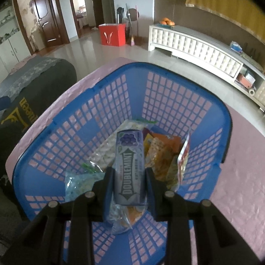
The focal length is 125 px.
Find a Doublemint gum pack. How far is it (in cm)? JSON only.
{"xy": [130, 166], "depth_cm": 11.6}
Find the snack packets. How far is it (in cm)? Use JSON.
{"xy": [161, 155], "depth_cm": 19.7}
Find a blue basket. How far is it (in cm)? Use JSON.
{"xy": [169, 73], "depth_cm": 16.5}
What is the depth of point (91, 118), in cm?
17.8
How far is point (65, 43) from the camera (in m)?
1.846
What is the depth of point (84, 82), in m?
0.362
